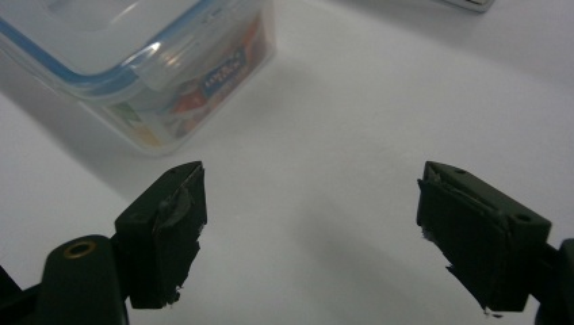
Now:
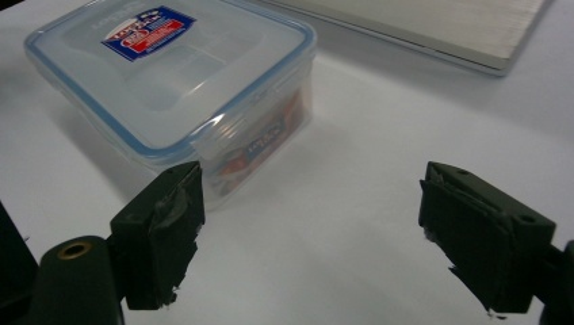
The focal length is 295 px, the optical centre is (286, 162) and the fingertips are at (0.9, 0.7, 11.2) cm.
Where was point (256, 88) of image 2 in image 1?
[208, 6]
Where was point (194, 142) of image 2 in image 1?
[136, 67]
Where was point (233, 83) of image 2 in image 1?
out of view
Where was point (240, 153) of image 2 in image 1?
[195, 87]
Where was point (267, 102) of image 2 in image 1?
[222, 24]
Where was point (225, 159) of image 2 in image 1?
[178, 92]
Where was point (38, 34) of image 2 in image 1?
out of view
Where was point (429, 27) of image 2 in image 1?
out of view
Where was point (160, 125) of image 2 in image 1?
[91, 47]
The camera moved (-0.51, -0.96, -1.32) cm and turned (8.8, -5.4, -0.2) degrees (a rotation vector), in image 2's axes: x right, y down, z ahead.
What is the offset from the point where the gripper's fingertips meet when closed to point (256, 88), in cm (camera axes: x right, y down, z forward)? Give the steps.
Same point in image 1: (208, 6)
Lens distortion: small
Corrected for the turn = (208, 6) rotated by (-8.8, 5.4, 0.2) degrees = (242, 62)
Shift in y = 62 - 88 = -26 px
Pixels from centre = 62 - 162 = -100 px
Depth = (focal length * move down - pixels from centre * move ahead) / shift = (295 * (-0.96) - (-100) * (-1.32)) / (-26) = (-283.2 - 132) / (-26) = -415.2 / (-26) = 16.0 cm
Right of the camera = (x - centre x) * depth / focal length = (256 - 286) * 16.0 / 295 = -1.6 cm
Down from the camera = (y - centre y) * depth / focal length = (88 - 162) * 16.0 / 295 = -4.0 cm
From the fingertips = (right, down, depth) - fingertips = (-1.6, -4.0, 16.0) - (0.9, 0.7, 11.2) = (-2.5, -4.7, 4.8) cm
Between the fingers? no
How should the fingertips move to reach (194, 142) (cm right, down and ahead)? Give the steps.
Same point in image 1: (136, 67)
Lens distortion: small
Corrected for the turn = (136, 67) rotated by (-8.8, 5.4, 0.2) degrees = (174, 117)
Shift in y = 117 - 142 = -25 px
Pixels from centre = 117 - 162 = -45 px
Depth = (focal length * move down - pixels from centre * move ahead) / shift = (295 * (-0.96) - (-45) * (-1.32)) / (-25) = (-283.2 - 59.4) / (-25) = -342.6 / (-25) = 13.7 cm
Right of the camera = (x - centre x) * depth / focal length = (194 - 286) * 13.7 / 295 = -4.3 cm
Down from the camera = (y - centre y) * depth / focal length = (142 - 162) * 13.7 / 295 = -0.9 cm
From the fingertips = (right, down, depth) - fingertips = (-4.3, -0.9, 13.7) - (0.9, 0.7, 11.2) = (-5.2, -1.6, 2.5) cm
Between the fingers? no
